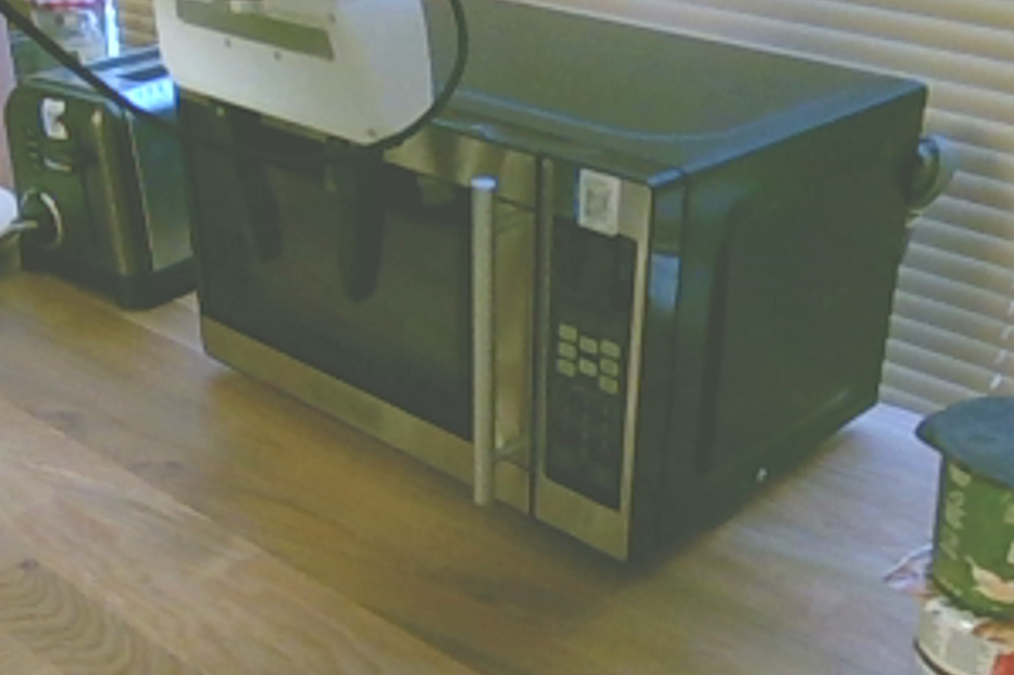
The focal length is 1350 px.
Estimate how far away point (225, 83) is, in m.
0.726
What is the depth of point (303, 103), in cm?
67.7
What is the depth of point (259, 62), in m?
0.693
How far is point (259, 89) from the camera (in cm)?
70.3
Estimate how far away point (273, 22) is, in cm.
67.3
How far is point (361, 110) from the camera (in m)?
0.642
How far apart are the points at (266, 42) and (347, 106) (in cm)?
6.7
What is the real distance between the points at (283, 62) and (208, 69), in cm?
7.7
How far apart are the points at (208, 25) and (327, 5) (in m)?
0.127
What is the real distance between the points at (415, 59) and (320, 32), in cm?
4.9
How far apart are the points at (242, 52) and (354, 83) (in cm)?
9.7
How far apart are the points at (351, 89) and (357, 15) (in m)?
0.039
